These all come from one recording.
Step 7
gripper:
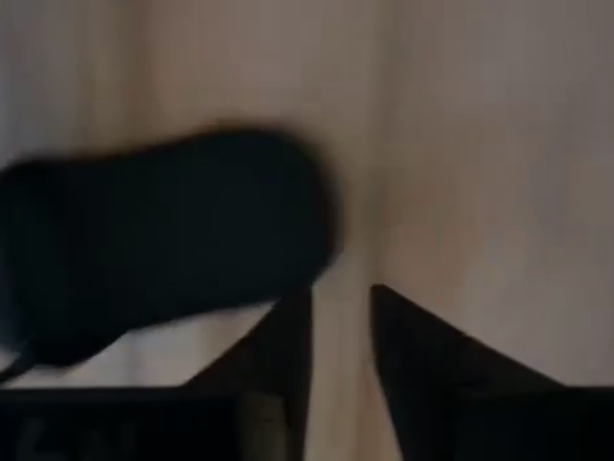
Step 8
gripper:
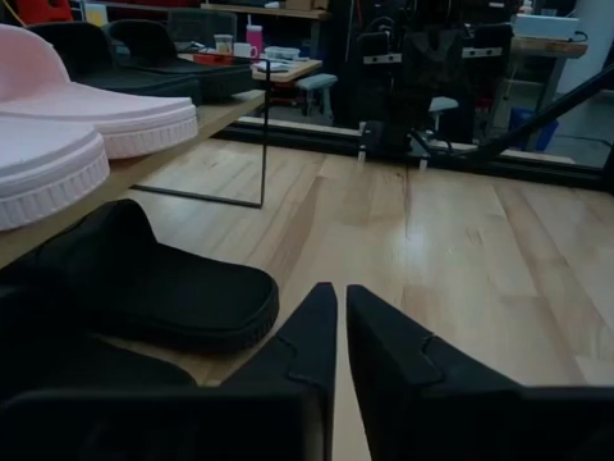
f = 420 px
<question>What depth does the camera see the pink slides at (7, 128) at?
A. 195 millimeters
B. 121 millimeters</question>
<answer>A. 195 millimeters</answer>
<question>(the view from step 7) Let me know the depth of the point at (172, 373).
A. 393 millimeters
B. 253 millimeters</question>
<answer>B. 253 millimeters</answer>
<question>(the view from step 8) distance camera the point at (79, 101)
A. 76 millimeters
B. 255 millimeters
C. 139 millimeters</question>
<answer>B. 255 millimeters</answer>
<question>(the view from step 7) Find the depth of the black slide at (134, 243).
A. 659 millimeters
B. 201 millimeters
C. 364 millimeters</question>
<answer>B. 201 millimeters</answer>
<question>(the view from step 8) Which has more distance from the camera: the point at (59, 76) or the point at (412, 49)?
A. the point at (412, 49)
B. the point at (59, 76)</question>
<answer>A. the point at (412, 49)</answer>
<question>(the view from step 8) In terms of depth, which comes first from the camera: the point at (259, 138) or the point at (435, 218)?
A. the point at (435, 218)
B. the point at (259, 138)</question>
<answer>A. the point at (435, 218)</answer>
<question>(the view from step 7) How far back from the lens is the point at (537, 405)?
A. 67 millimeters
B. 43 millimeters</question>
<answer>B. 43 millimeters</answer>
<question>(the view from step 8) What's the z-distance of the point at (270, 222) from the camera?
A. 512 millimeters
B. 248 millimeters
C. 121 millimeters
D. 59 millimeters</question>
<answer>A. 512 millimeters</answer>
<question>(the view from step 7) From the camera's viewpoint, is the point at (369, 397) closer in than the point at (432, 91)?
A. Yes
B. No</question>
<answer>B. No</answer>
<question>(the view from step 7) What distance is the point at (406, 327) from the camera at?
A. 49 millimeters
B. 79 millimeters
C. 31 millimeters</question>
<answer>B. 79 millimeters</answer>
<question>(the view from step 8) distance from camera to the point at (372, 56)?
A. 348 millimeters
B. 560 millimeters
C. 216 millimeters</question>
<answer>B. 560 millimeters</answer>
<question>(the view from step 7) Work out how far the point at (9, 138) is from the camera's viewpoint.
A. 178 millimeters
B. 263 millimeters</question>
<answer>B. 263 millimeters</answer>
